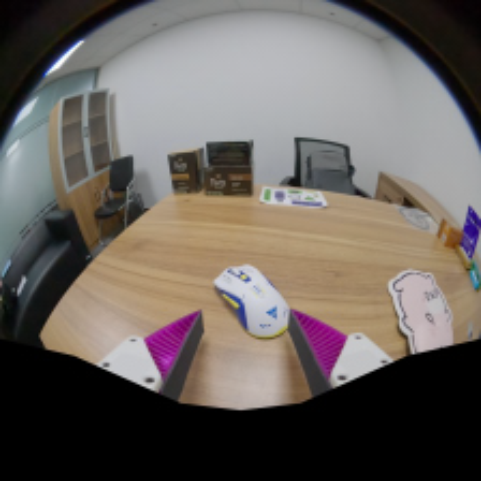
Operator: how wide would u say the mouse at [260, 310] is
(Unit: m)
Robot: The mouse at [260, 310]: about 0.056m.
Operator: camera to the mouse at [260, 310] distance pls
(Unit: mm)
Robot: Roughly 208mm from the viewpoint.
